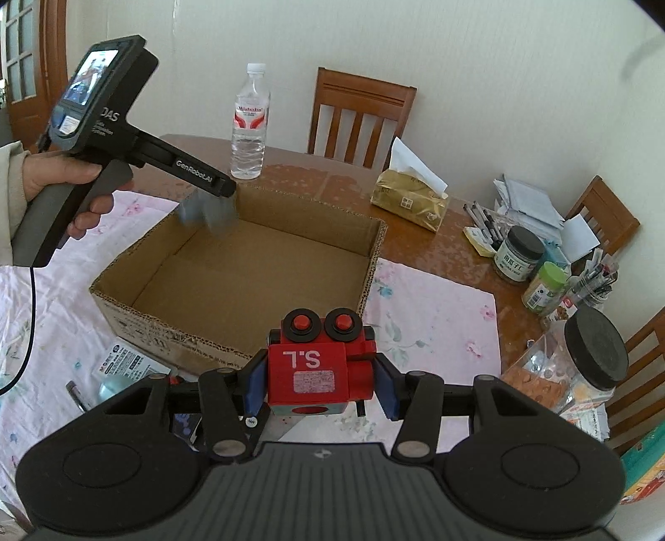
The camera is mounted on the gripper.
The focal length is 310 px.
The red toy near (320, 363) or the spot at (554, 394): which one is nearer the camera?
The red toy near (320, 363).
